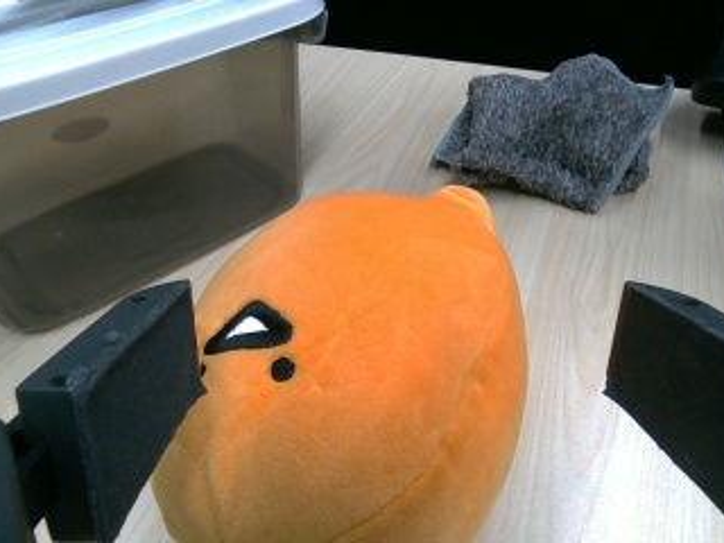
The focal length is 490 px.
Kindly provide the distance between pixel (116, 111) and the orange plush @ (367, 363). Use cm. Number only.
17.9
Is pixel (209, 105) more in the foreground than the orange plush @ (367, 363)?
Nope
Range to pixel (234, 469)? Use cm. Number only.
11.0
